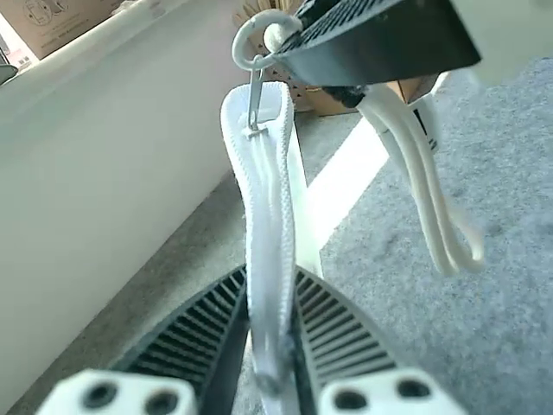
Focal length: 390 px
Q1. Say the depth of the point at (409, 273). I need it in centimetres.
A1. 32.4 centimetres

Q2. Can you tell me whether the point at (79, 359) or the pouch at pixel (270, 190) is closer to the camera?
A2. the pouch at pixel (270, 190)

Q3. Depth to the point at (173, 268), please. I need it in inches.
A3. 19.5 inches

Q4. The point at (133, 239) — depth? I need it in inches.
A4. 20.5 inches

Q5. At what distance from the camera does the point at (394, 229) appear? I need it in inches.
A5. 14.5 inches

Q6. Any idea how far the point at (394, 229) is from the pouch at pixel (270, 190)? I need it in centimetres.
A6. 26.1 centimetres

